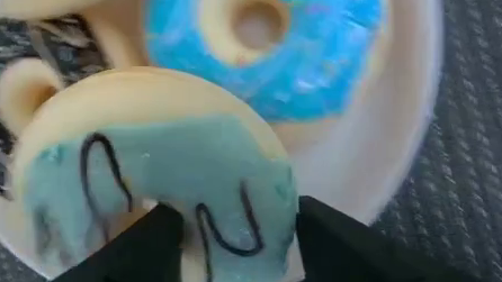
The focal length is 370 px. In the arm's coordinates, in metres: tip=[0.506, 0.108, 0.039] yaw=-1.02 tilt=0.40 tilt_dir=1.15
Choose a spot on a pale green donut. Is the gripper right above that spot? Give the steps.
Pale green donut: at (170, 162)
Spot straight below the gripper: (240, 209)
Offset right in the picture ≈ -0.015 m
Offset up in the picture ≈ 0.016 m
Picture right, in the arm's axes = (cos(yaw), sin(yaw)) = (cos(-1.02), sin(-1.02)) = (0.523, -0.852)
Picture up, in the arm's axes = (-sin(yaw), cos(yaw)) = (0.852, 0.523)
Move = offset right × picture right + offset up × picture up = -0.015 × (0.523, -0.852) + 0.016 × (0.852, 0.523) = (0.006, 0.021) m
New position = tip + move = (0.506, 0.108) + (0.006, 0.021) = (0.512, 0.129) m
Distance to move = √(0.006² + 0.021²) = 0.022 m
Lined up (within 0.02 m)? 0.022 ≥ 0.02, so no
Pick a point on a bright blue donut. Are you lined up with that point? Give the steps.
Bright blue donut: at (266, 26)
Spot straight below the gripper: (240, 209)
Offset right in the picture ≈ 0.006 m
Offset up in the picture ≈ 0.057 m
Picture right, in the arm's axes = (cos(yaw), sin(yaw)) = (cos(-1.02), sin(-1.02)) = (0.523, -0.852)
Picture up, in the arm's axes = (-sin(yaw), cos(yaw)) = (0.852, 0.523)
Move = offset right × picture right + offset up × picture up = 0.006 × (0.523, -0.852) + 0.057 × (0.852, 0.523) = (0.052, 0.025) m
New position = tip + move = (0.506, 0.108) + (0.052, 0.025) = (0.558, 0.133) m
Distance to move = √(0.052² + 0.025²) = 0.058 m
Lined up (within 0.02 m)? 0.058 ≥ 0.02, so no
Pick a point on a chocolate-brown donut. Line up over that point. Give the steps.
Chocolate-brown donut: at (12, 111)
Spot straight below the gripper: (240, 209)
Offset right in the picture ≈ -0.084 m
Offset up in the picture ≈ 0.032 m
Picture right, in the arm's axes = (cos(yaw), sin(yaw)) = (cos(-1.02), sin(-1.02)) = (0.523, -0.852)
Picture up, in the arm's axes = (-sin(yaw), cos(yaw)) = (0.852, 0.523)
Move = offset right × picture right + offset up × picture up = -0.084 × (0.523, -0.852) + 0.032 × (0.852, 0.523) = (-0.017, 0.088) m
New position = tip + move = (0.506, 0.108) + (-0.017, 0.088) = (0.489, 0.196) m
Distance to move = √((-0.017)² + 0.088²) = 0.090 m
Lined up to begin with (within 0.02 m)? 0.090 ≥ 0.02, so no
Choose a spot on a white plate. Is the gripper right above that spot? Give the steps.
White plate: at (408, 156)
Spot straight below the gripper: (240, 209)
Offset right in the picture ≈ 0.051 m
Offset up in the picture ≈ 0.016 m
Picture right, in the arm's axes = (cos(yaw), sin(yaw)) = (cos(-1.02), sin(-1.02)) = (0.523, -0.852)
Picture up, in the arm's axes = (-sin(yaw), cos(yaw)) = (0.852, 0.523)
Move = offset right × picture right + offset up × picture up = 0.051 × (0.523, -0.852) + 0.016 × (0.852, 0.523) = (0.040, -0.035) m
New position = tip + move = (0.506, 0.108) + (0.040, -0.035) = (0.546, 0.073) m
Distance to move = √(0.040² + (-0.035)²) = 0.053 m
Lined up (within 0.02 m)? 0.053 ≥ 0.02, so no
